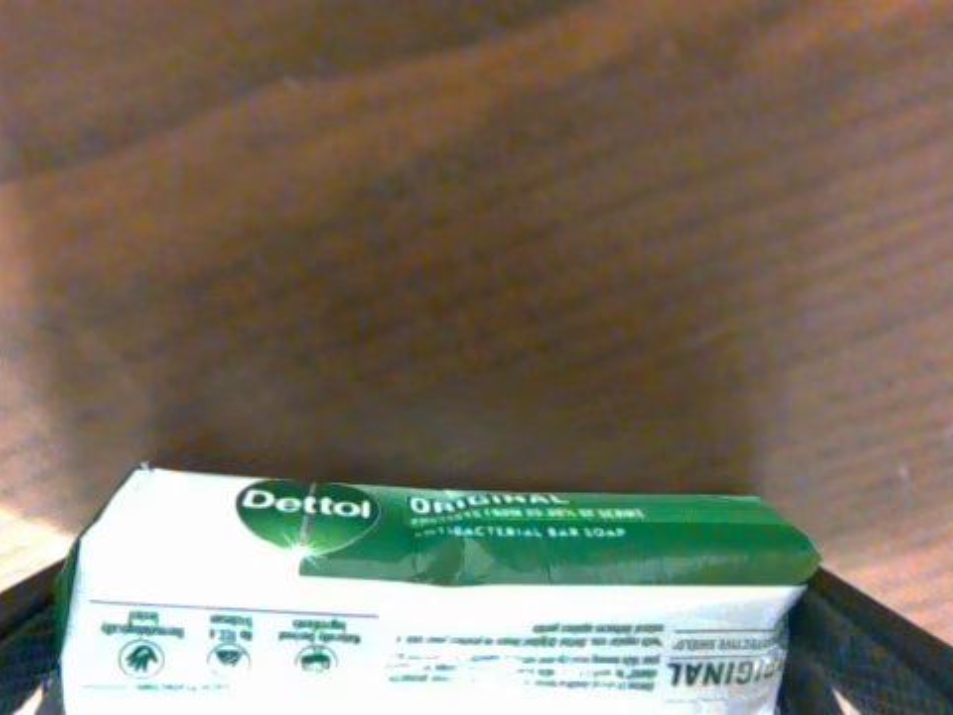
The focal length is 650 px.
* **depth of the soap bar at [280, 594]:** 2.8 inches
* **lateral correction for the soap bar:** 0.7 inches to the left
